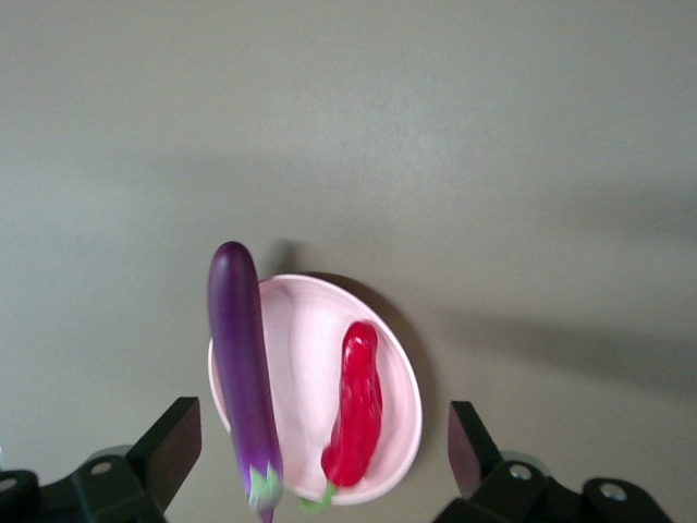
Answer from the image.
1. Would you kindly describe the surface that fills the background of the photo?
A plain, smooth grey surface
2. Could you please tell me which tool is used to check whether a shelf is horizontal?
A spirit level
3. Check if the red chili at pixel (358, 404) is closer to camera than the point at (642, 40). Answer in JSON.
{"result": false}
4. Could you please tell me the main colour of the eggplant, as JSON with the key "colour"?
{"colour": "purple"}
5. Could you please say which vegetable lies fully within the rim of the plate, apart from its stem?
The chili pepper is lying on the plate.
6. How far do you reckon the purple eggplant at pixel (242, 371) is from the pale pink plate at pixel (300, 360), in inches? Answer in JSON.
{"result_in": 2.4}
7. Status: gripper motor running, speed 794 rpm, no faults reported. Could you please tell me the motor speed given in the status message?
794 rpm
